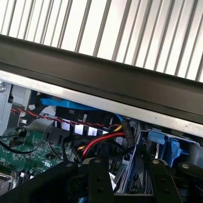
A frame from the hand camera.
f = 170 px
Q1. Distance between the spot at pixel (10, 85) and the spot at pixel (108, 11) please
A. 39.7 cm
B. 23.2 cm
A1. B

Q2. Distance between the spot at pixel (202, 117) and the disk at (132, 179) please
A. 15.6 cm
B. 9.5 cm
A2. B

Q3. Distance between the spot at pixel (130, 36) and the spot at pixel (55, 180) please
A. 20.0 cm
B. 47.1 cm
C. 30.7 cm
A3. C

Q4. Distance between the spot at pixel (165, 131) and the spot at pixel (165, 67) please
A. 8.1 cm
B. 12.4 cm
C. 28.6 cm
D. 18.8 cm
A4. D

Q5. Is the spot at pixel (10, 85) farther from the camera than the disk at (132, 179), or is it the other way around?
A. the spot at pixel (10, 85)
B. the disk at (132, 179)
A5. A

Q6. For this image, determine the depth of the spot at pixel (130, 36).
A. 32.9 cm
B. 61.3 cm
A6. A

